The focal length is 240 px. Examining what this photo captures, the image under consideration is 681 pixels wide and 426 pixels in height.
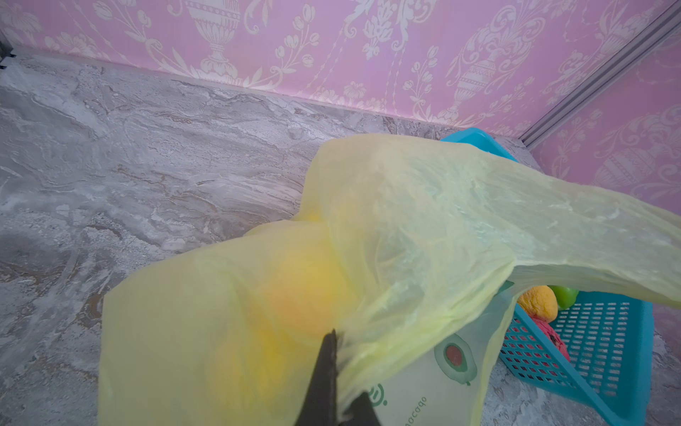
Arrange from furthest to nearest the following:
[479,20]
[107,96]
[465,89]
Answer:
[465,89] → [479,20] → [107,96]

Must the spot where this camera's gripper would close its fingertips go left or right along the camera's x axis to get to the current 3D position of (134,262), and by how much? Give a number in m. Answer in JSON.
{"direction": "left", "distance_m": 0.228}

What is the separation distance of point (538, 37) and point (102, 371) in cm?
82.9

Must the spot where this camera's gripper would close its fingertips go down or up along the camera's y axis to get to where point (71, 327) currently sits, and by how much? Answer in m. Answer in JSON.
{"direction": "down", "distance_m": 0.055}

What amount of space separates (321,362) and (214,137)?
1.311 ft

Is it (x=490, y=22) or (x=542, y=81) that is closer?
(x=490, y=22)

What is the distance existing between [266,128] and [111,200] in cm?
24.0

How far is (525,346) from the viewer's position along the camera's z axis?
0.947 ft

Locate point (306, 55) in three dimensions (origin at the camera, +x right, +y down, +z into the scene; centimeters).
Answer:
(-6.0, -27.7, 46.4)

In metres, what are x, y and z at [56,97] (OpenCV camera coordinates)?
(-0.402, -0.148, 0.341)

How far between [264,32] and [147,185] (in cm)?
30.9

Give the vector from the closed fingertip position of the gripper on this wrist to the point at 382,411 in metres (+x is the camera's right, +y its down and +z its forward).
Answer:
(0.019, 0.026, 0.003)

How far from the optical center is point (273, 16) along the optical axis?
405 mm

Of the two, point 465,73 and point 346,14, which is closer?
point 346,14

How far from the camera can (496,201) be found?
0.475ft

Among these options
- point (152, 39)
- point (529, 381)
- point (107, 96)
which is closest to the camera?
point (529, 381)

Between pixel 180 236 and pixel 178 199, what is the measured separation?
0.052 metres

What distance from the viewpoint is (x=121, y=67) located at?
403 mm

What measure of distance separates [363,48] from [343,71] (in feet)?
0.185

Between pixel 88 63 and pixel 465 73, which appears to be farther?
pixel 465 73

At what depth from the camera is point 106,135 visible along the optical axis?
0.335 meters

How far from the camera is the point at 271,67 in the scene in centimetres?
47.3

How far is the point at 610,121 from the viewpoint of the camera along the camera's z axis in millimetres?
593

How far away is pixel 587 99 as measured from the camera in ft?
2.057

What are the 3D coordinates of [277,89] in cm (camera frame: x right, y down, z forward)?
(-12.8, -23.7, 51.1)

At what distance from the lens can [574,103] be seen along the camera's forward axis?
0.643m

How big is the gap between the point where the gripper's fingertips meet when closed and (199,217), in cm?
28.9
